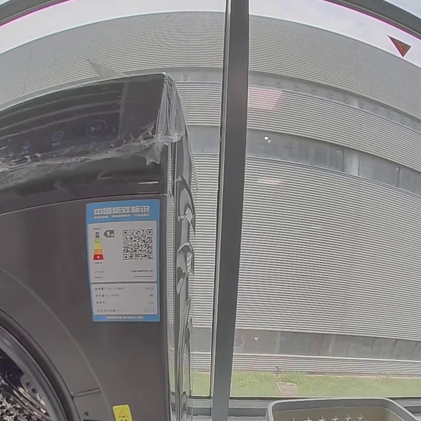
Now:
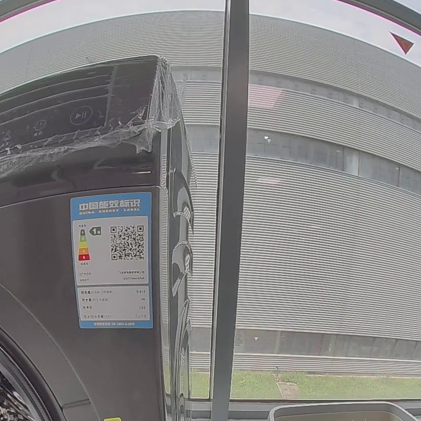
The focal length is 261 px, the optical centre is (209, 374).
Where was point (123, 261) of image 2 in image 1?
[133, 261]
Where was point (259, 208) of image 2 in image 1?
[258, 209]
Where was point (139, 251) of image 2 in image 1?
[148, 252]
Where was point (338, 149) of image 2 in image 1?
[338, 150]
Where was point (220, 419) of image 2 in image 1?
[221, 416]
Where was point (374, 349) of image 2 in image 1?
[372, 348]
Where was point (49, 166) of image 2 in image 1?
[66, 173]
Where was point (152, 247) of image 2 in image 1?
[160, 249]
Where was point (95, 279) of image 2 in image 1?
[108, 276]
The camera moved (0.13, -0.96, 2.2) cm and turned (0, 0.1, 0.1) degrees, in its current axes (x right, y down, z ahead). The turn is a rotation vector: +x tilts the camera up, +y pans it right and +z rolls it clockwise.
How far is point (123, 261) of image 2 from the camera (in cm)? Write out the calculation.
Match in image 1: (133, 261)
Lens distortion: too large to triangulate
Depth by eye ≈ 19.1 cm
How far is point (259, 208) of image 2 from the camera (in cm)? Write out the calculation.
Match in image 1: (258, 209)
Lens distortion: too large to triangulate
Depth by eye ≈ 81.4 cm
